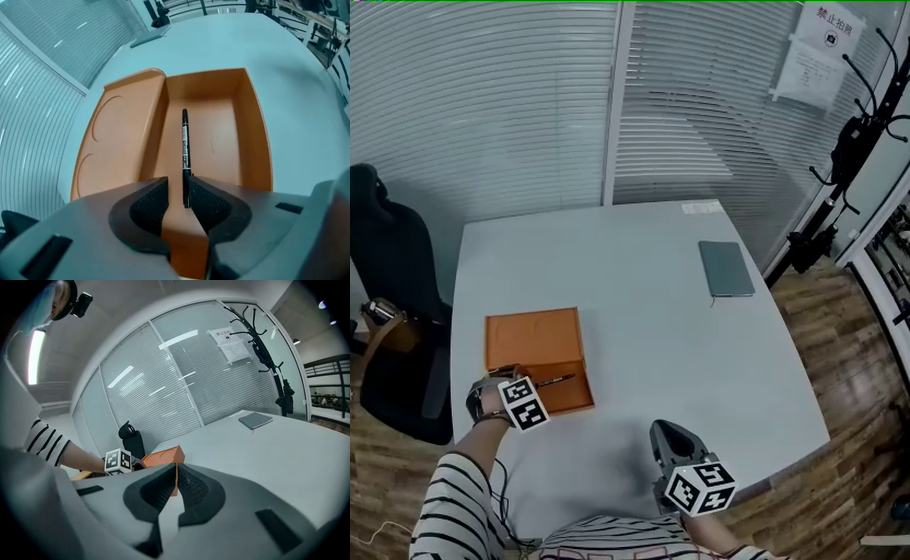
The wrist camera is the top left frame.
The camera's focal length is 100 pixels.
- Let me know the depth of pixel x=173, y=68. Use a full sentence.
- Pixel x=173, y=68 lies at roughly 23.0 centimetres from the camera.
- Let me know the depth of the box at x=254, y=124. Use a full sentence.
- The box at x=254, y=124 lies at roughly 9.4 centimetres from the camera.
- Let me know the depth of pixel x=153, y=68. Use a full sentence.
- Pixel x=153, y=68 lies at roughly 12.2 centimetres from the camera.
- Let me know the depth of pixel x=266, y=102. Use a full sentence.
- Pixel x=266, y=102 lies at roughly 12.6 centimetres from the camera.
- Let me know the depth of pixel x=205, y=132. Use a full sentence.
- Pixel x=205, y=132 lies at roughly 14.6 centimetres from the camera.
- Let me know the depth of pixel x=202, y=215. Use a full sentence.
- Pixel x=202, y=215 lies at roughly 8.0 centimetres from the camera.
